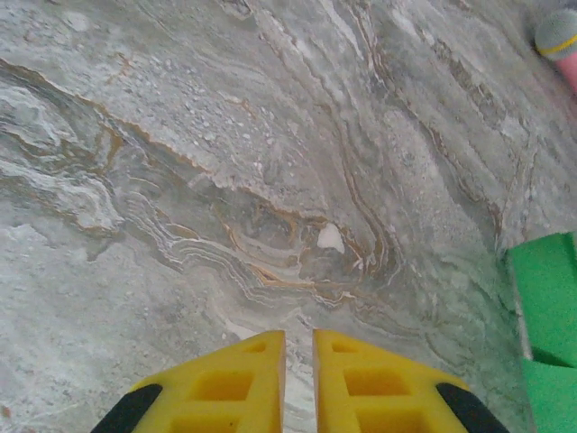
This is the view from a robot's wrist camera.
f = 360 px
Work out how far the spot at (496, 259) is from the camera's viewpoint. Answer in centimetres.
Answer: That's 32.2 cm.
what is distance of the spot at (499, 176) to the camera
Answer in centimetres.
Answer: The depth is 35.2 cm.
how far apart the spot at (396, 342) and the spot at (68, 37)
Answer in centimetres.
Answer: 25.9 cm or so.
Does the camera see the spot at (68, 37) from a shorter distance than the spot at (396, 342)? Return a boolean.
Answer: true
Which is further into the scene, the spot at (537, 227) or the spot at (212, 24)?
Answer: It's the spot at (537, 227).
What distance is the spot at (478, 96) from the camera at? Answer in centimetres.
Answer: The depth is 35.9 cm.
Not the pixel distance, the real one: how far is the spot at (537, 227) from the spot at (496, 259)? Answer in centimetres.
Answer: 9.6 cm or so.
what's the real distance the spot at (212, 24) to the spot at (478, 96)
Answer in centimetres.
Answer: Somewhere around 28.0 cm.
